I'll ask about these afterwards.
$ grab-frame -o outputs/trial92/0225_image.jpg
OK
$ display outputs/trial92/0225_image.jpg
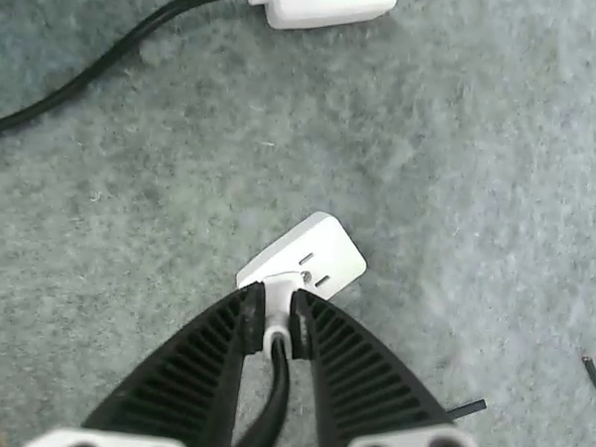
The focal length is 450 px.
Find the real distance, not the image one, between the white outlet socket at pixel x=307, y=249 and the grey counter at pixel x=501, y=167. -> About 11.4 centimetres.
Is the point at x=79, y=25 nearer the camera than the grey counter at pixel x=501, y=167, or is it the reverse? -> The point at x=79, y=25.
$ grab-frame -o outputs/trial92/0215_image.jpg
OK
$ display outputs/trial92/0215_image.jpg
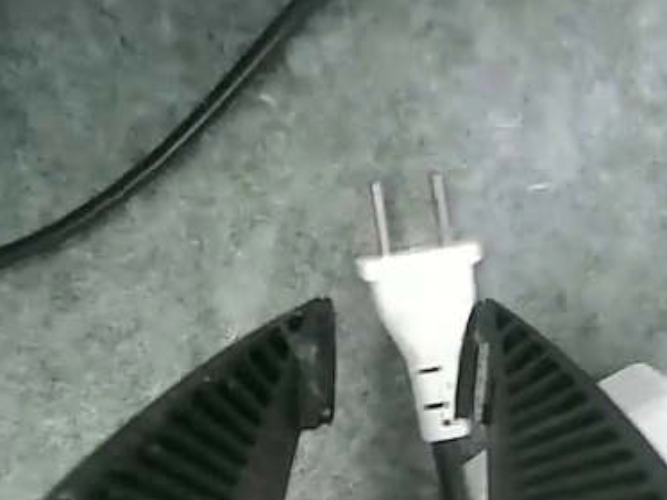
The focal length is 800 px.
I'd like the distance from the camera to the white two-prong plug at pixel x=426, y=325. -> About 16.4 centimetres.
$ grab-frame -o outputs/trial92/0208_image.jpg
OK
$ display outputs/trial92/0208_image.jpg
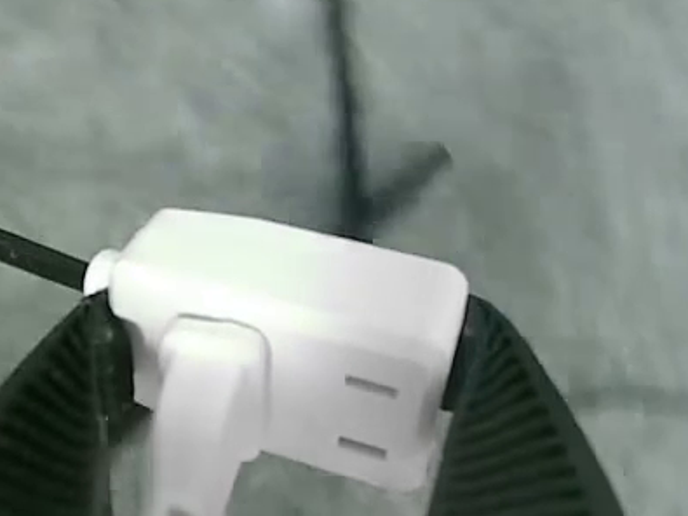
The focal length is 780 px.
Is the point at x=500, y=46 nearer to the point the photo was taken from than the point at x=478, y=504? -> No.
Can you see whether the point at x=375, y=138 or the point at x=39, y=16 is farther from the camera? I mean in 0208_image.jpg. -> The point at x=375, y=138.
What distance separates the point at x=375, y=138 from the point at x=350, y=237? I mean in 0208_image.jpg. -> About 3.0 centimetres.
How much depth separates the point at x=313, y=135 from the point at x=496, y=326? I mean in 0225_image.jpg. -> About 4.6 centimetres.
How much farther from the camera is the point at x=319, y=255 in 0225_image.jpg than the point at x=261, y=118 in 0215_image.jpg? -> 2.7 centimetres.
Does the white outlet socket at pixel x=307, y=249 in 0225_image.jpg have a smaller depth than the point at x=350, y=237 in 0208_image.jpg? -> Yes.
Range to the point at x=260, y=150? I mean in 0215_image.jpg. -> About 15.9 centimetres.
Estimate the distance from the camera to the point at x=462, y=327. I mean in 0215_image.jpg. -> About 16.5 centimetres.
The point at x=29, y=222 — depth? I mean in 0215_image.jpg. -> About 15.7 centimetres.
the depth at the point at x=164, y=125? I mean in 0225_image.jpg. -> About 17.6 centimetres.
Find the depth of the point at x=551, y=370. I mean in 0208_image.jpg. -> About 27.3 centimetres.
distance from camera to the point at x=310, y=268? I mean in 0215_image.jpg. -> About 16.3 centimetres.
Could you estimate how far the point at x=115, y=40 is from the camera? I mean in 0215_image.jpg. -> About 15.4 centimetres.
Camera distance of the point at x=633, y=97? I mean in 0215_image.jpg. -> About 16.5 centimetres.
